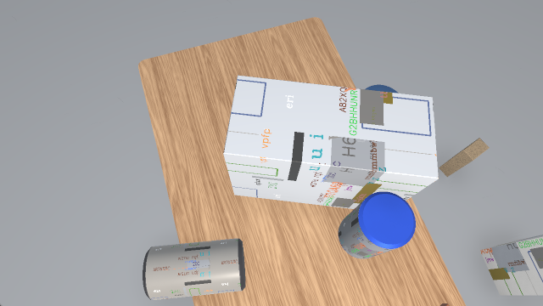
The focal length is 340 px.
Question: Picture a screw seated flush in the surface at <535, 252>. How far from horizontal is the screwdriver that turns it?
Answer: 0 deg

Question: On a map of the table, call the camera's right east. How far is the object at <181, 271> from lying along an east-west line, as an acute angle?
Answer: 6 deg

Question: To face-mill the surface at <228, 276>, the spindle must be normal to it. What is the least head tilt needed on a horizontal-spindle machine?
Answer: 61 deg

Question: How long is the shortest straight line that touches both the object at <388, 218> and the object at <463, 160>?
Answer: 14.0 cm

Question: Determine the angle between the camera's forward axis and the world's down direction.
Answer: 23 deg

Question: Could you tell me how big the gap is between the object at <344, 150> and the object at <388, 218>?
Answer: 0.5 cm

